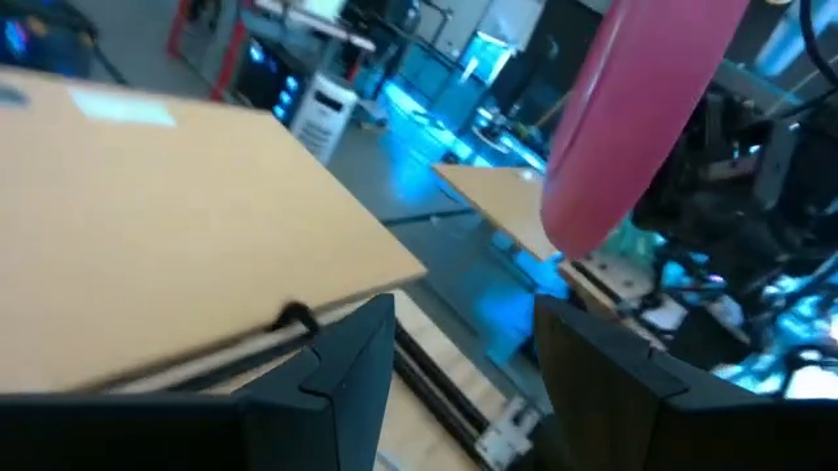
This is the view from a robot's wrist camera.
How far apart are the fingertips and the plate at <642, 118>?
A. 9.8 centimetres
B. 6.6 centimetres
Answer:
A
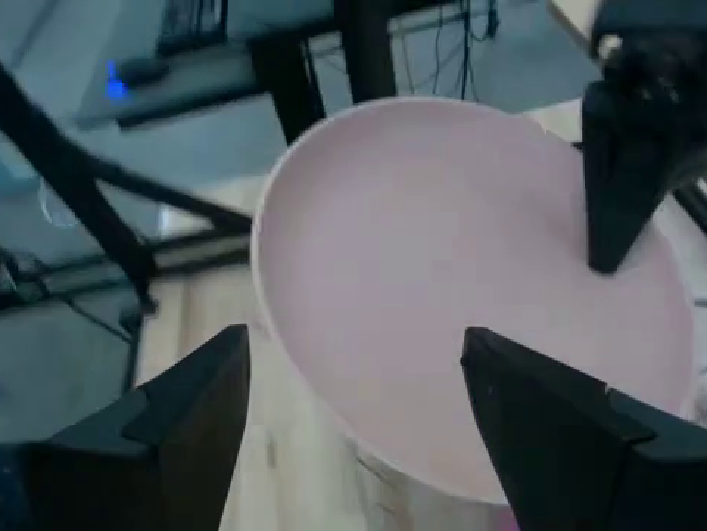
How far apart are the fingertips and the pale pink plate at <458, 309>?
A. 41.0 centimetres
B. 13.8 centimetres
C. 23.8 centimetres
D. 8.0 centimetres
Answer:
B
